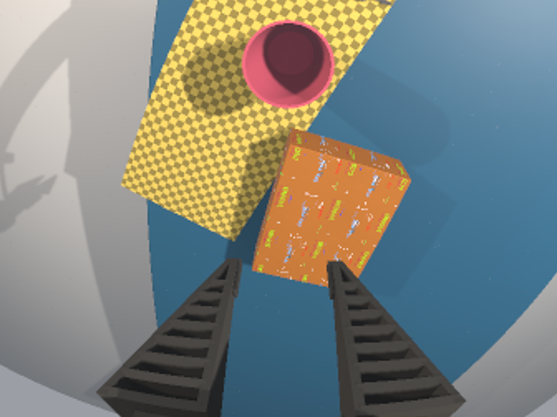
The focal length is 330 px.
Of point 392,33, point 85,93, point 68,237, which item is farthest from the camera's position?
point 68,237

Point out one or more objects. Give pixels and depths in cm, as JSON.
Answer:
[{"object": "box", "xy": [327, 207], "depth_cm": 42.0}, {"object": "cup", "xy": [287, 63], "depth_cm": 37.5}]

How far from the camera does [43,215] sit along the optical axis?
1.638 m

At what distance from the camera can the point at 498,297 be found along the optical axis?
1.942 ft

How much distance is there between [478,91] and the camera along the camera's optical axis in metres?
0.373

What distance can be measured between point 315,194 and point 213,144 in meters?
0.157

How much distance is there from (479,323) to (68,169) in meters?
1.793

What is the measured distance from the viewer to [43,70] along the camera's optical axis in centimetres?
116.7

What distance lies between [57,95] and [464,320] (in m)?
1.734

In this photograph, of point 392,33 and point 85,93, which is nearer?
point 392,33

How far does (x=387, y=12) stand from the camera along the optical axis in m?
0.333

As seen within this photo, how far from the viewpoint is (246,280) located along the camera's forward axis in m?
0.588

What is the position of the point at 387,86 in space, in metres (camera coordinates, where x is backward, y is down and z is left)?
(-0.385, -0.154, -0.136)

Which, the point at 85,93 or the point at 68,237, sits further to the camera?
the point at 68,237

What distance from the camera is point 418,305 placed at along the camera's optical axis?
607 millimetres

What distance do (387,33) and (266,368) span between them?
75.6 centimetres

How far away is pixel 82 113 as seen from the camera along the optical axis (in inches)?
50.65

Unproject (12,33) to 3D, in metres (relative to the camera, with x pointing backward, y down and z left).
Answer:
(-1.055, -0.814, 1.249)
